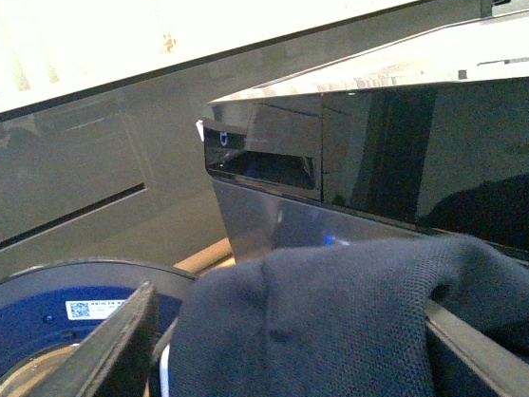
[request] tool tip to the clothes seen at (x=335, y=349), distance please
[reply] Around 2.5 centimetres.
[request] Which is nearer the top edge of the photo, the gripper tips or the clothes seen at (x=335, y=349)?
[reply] The gripper tips.
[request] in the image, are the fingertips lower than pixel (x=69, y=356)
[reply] No.
